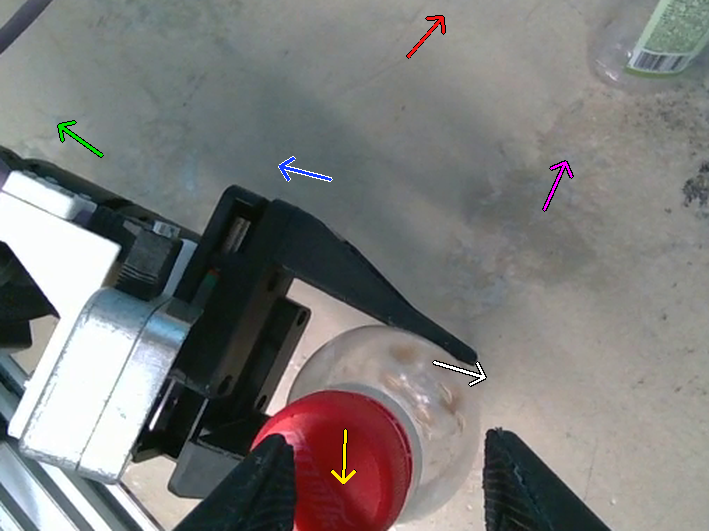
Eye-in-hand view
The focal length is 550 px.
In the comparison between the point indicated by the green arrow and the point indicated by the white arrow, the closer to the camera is the point indicated by the white arrow.
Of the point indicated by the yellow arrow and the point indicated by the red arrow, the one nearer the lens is the point indicated by the yellow arrow.
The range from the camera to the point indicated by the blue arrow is thirty-eight centimetres.
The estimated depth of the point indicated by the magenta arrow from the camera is thirty-four centimetres.
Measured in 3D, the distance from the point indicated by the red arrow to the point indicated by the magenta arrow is thirteen centimetres.
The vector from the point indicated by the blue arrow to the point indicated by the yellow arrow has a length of thirty centimetres.
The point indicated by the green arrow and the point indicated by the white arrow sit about thirty-six centimetres from each other.
